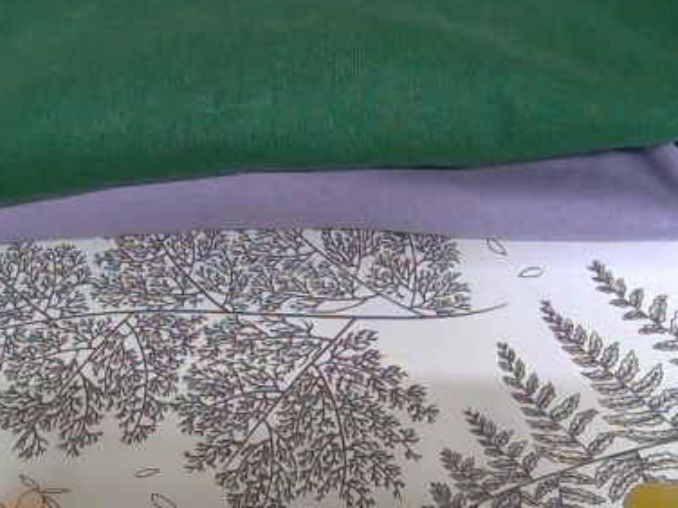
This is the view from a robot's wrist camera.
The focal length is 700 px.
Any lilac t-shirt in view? Yes.
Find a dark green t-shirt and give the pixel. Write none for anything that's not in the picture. (267, 11)
